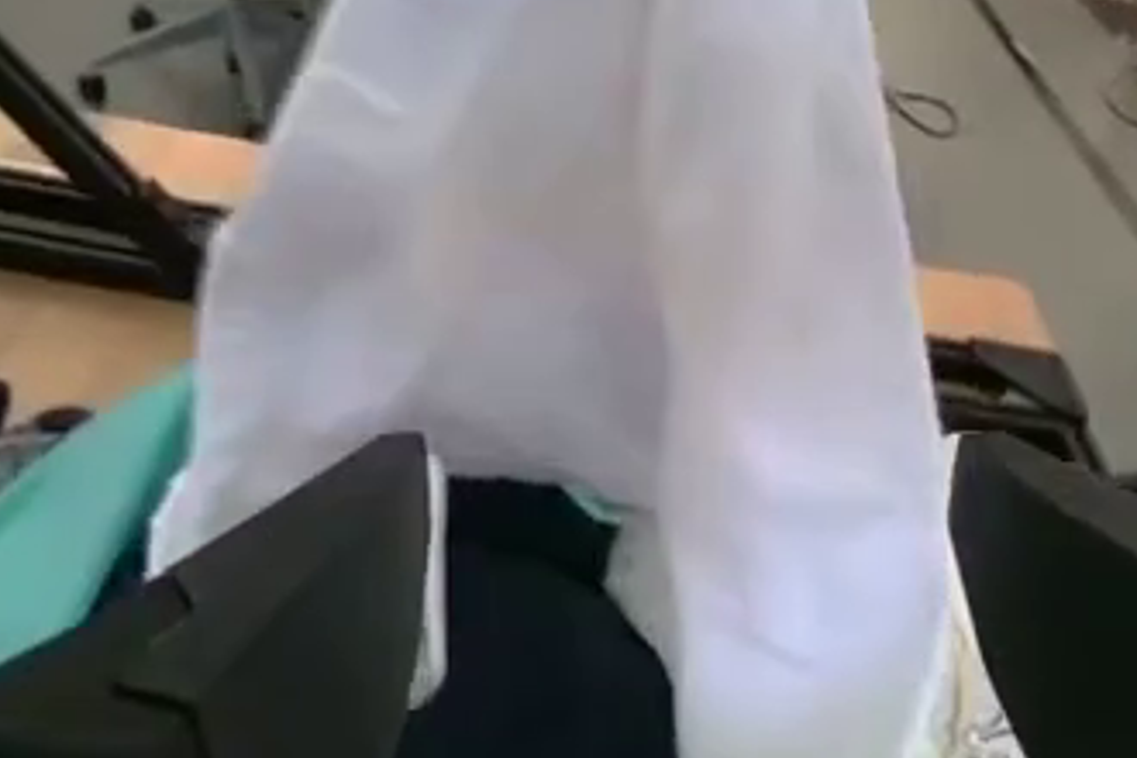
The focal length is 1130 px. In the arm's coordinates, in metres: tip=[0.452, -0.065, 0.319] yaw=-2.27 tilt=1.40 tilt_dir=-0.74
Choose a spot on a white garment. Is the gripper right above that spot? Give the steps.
White garment: at (559, 263)
Spot straight below the gripper: below the image
Gap right in the image ≈ -0.014 m
Gap up in the image ≈ 0.046 m
Image right, in the arm's axes = (cos(yaw), sin(yaw)) = (cos(-2.27), sin(-2.27)) = (-0.644, -0.765)
Image up, in the arm's axes = (-sin(yaw), cos(yaw)) = (0.765, -0.644)
Move = gap right × image right + gap up × image up = -0.014 × (-0.644, -0.765) + 0.046 × (0.765, -0.644) = (0.044, -0.019) m
Goal = tip + move = (0.452, -0.065) + (0.044, -0.019) = (0.496, -0.084) m
Length of the move = √(0.044² + (-0.019)²) = 0.048 m
Lined up (within 0.02 m)? 0.048 ≥ 0.02, so no
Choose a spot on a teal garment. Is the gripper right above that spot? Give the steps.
Teal garment: at (22, 573)
Spot straight below the gripper: below the image
Gap right in the image ≈ -0.153 m
Gap up in the image ≈ 0.179 m
Image right, in the arm's axes = (cos(yaw), sin(yaw)) = (cos(-2.27), sin(-2.27)) = (-0.644, -0.765)
Image up, in the arm's axes = (-sin(yaw), cos(yaw)) = (0.765, -0.644)
Move = gap right × image right + gap up × image up = -0.153 × (-0.644, -0.765) + 0.179 × (0.765, -0.644) = (0.235, 0.002) m
Goal = tip + move = (0.452, -0.065) + (0.235, 0.002) = (0.687, -0.063) m
Length of the move = √(0.235² + 0.002²) = 0.235 m
Lined up (within 0.02 m)? 0.235 ≥ 0.02, so no
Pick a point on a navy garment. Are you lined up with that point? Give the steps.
Navy garment: at (542, 728)
Spot straight below the gripper: below the image
Gap right in the image ≈ 0.013 m
Gap up in the image ≈ 0.125 m
Image right, in the arm's axes = (cos(yaw), sin(yaw)) = (cos(-2.27), sin(-2.27)) = (-0.644, -0.765)
Image up, in the arm's axes = (-sin(yaw), cos(yaw)) = (0.765, -0.644)
Move = gap right × image right + gap up × image up = 0.013 × (-0.644, -0.765) + 0.125 × (0.765, -0.644) = (0.087, -0.090) m
Goal = tip + move = (0.452, -0.065) + (0.087, -0.090) = (0.539, -0.155) m
Length of the move = √(0.087² + (-0.090)²) = 0.125 m
Lined up (within 0.02 m)? 0.125 ≥ 0.02, so no
